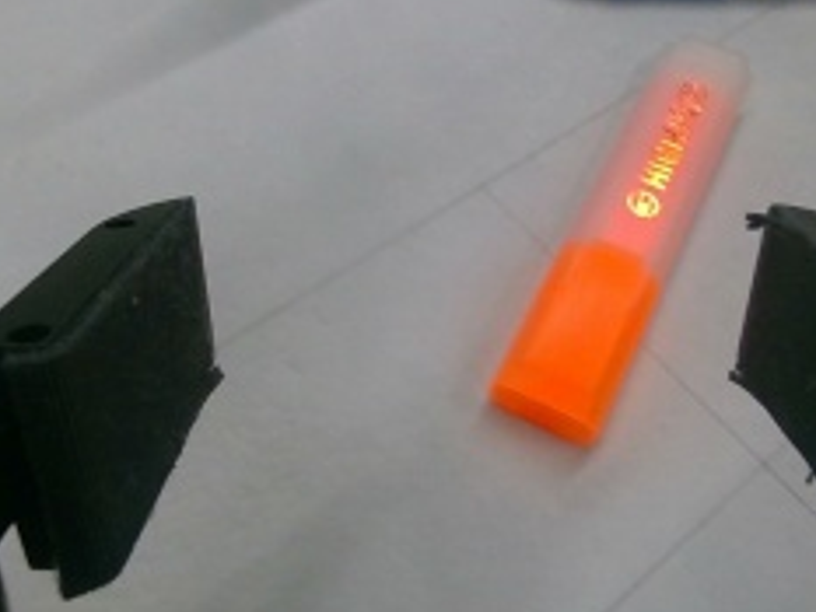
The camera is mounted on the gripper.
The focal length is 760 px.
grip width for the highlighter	0.9 inches.
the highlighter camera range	6.2 inches.
